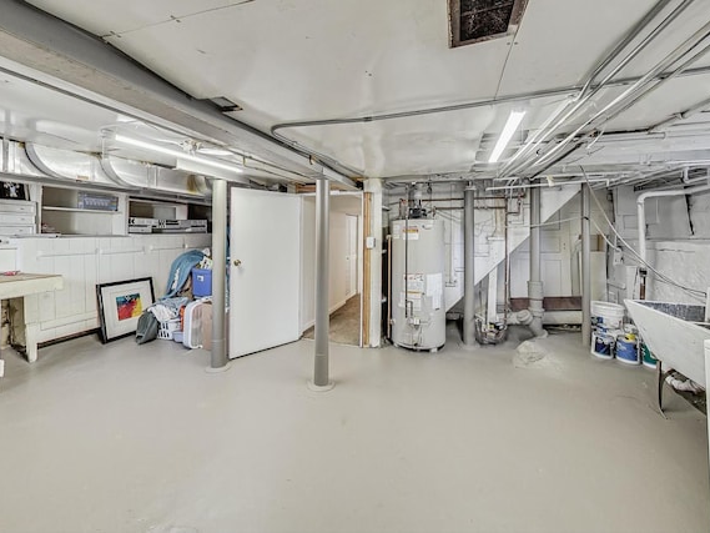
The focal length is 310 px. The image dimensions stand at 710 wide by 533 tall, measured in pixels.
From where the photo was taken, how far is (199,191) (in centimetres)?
383

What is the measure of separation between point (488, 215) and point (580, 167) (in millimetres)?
1211

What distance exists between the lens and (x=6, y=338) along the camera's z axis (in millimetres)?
3447

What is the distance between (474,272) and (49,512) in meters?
4.06

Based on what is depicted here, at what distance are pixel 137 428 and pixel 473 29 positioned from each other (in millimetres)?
2847

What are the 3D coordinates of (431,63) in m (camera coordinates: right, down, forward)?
(0.31, -0.82, 1.27)

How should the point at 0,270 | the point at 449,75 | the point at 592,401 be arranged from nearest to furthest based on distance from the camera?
the point at 449,75
the point at 592,401
the point at 0,270

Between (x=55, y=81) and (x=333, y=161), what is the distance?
188 cm

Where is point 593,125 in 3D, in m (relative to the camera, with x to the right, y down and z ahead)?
(1.39, -0.82, 1.82)

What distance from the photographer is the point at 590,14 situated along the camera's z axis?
100 centimetres

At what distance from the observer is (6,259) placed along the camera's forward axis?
3167 millimetres

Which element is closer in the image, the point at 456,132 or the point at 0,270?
the point at 456,132

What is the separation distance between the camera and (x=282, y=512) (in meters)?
1.49

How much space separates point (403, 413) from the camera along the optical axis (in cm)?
233

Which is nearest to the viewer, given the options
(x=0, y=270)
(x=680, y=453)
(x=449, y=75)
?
(x=449, y=75)

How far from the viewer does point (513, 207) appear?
13.3ft

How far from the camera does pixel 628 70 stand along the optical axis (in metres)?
1.32

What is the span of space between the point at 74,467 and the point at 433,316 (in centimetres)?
313

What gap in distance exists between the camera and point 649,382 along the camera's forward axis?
2820 mm

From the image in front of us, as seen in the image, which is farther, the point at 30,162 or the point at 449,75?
the point at 30,162

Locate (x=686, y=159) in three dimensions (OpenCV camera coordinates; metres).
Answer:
(2.81, -0.91, 2.64)

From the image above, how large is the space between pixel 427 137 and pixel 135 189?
3416 mm

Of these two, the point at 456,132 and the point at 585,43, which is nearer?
the point at 585,43
